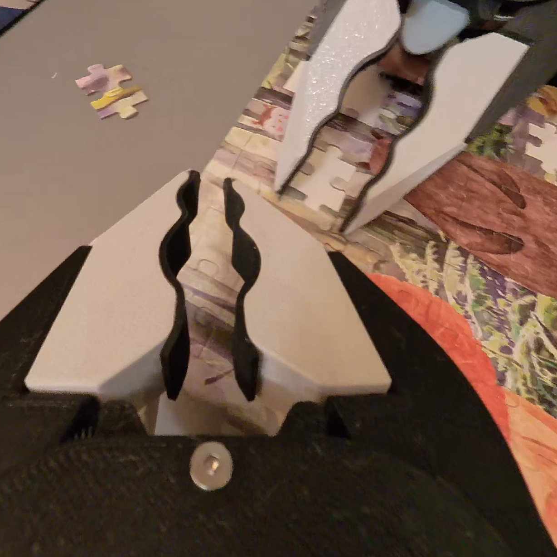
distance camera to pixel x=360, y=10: 14.7 cm
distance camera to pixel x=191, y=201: 11.1 cm
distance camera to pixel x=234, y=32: 23.1 cm
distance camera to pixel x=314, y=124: 16.6 cm
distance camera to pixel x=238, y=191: 11.8 cm
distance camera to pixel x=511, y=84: 15.1 cm
